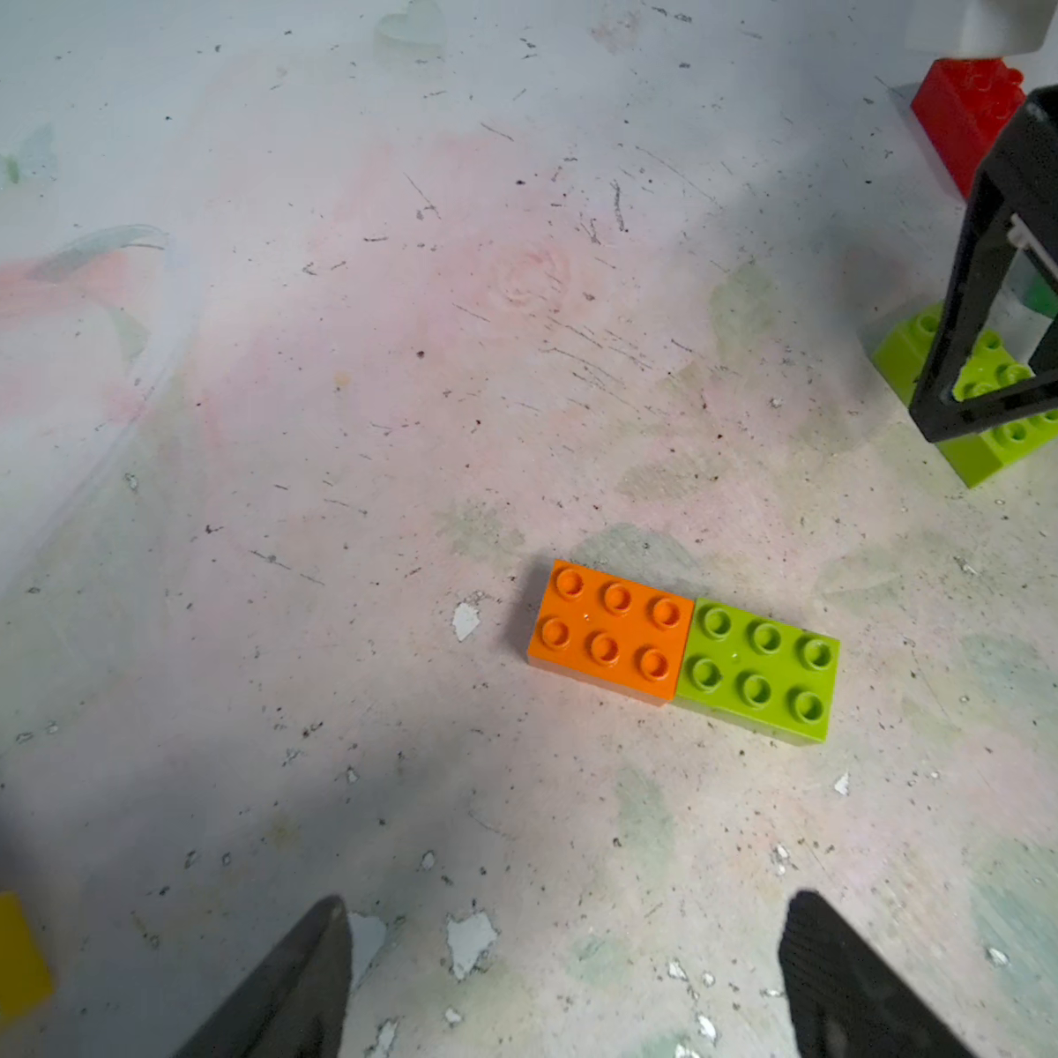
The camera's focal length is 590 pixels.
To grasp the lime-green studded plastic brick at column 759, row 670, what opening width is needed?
0.030 m
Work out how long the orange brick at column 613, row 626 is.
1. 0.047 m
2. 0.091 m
1.
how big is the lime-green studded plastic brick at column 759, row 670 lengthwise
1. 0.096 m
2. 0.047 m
2.
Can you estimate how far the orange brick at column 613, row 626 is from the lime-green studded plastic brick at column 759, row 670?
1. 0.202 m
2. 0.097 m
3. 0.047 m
3.
